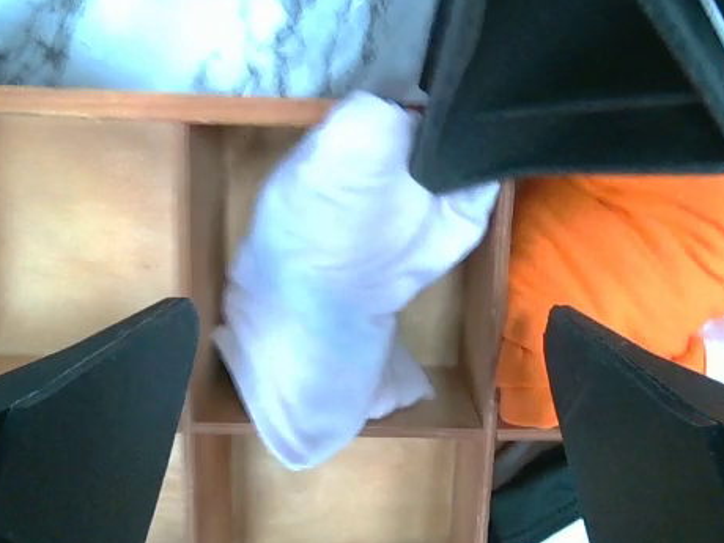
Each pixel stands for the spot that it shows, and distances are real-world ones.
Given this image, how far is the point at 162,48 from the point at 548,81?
0.131 m

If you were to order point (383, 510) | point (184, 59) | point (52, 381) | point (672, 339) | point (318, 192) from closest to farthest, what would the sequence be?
point (52, 381) → point (318, 192) → point (672, 339) → point (184, 59) → point (383, 510)

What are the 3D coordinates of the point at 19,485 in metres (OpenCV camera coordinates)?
(-0.045, 0.028, 0.084)

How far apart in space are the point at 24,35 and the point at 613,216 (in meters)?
0.189

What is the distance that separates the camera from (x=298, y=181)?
0.152 meters

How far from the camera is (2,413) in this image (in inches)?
3.25

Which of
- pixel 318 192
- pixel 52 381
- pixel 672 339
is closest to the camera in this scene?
pixel 52 381

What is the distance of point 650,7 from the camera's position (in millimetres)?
82

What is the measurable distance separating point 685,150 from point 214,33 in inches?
5.70

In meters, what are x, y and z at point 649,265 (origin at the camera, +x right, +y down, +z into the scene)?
(0.079, -0.002, 0.166)

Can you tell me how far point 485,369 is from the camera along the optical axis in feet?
0.579

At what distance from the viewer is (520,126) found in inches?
5.29

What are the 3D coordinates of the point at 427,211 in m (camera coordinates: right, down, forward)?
(0.017, -0.015, 0.158)

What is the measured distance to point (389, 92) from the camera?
0.654ft

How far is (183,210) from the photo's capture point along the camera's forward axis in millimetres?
163

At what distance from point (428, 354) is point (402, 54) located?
0.102 meters

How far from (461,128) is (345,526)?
16.4cm

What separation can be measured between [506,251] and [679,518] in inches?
3.66

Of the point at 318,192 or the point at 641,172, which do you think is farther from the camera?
the point at 318,192

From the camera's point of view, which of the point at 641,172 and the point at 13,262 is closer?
the point at 641,172

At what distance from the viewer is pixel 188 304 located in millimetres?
149

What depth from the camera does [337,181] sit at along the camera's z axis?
15.0cm

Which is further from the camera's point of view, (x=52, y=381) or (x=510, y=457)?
(x=510, y=457)
